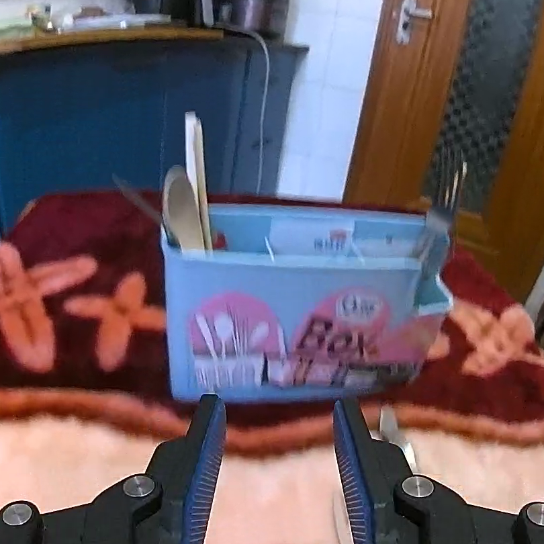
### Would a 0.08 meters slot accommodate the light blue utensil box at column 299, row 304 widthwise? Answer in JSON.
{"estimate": false}

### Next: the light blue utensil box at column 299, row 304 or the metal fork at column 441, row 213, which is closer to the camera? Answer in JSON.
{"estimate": "light blue utensil box"}

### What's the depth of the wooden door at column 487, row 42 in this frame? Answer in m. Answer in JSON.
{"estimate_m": 1.073}

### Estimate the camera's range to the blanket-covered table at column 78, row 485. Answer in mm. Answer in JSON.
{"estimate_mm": 193}

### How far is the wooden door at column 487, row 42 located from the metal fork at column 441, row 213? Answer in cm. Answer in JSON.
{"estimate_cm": 126.6}

